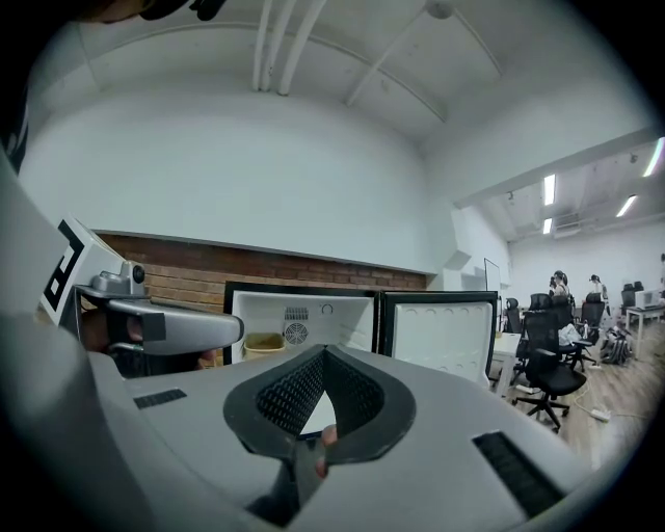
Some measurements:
> Looking at this photo, what's the depth of the spot at pixel 415,129, in cm?
145.5
> From the camera, how far is the container at 264,344, in cm?
50.7
> Depth estimate for the spot at pixel 213,216, please. Report lengths in cm.
66.8
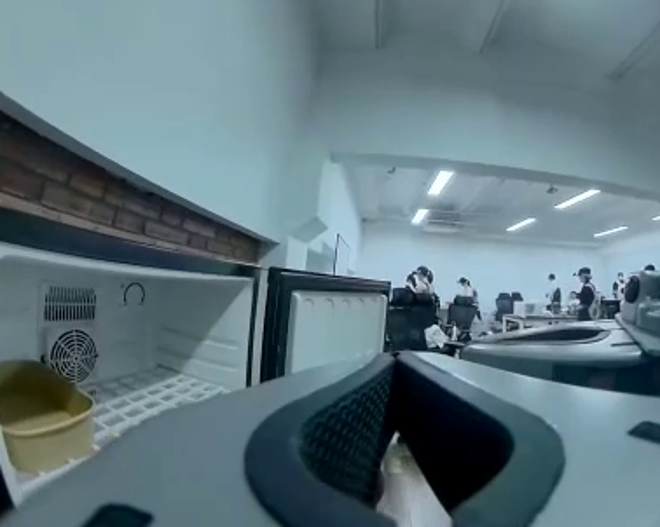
> Looking at this photo, what's the depth of the spot at pixel 507,259, in cm?
375.8
> From the camera, how far is the spot at pixel 283,72, in cm?
133.9
> Depth estimate for the spot at pixel 240,27, please. Report lengths in cm.
84.3
